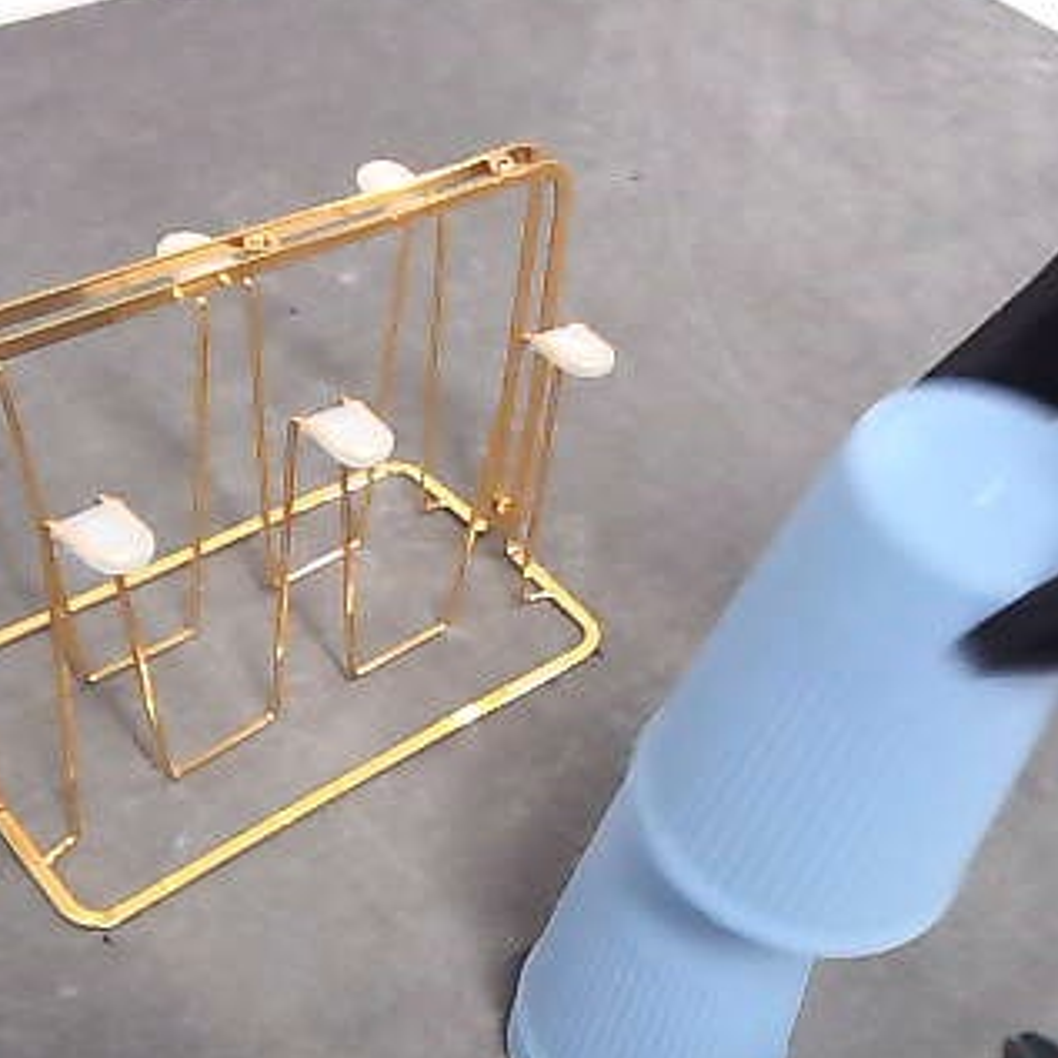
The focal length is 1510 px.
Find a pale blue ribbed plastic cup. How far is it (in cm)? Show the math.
Position in the image: (822, 775)
Endpoints: (676, 689), (959, 879)
Apparent span = sqrt((959 - 676)**2 + (879 - 689)**2) = 341 px
True span ~ 7.3 cm
Distance = focal length * true span / apparent span = 1510 * 7.3 / 341 = 32.3 cm
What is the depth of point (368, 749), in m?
0.545
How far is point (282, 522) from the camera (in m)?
0.571
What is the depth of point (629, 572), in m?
0.622
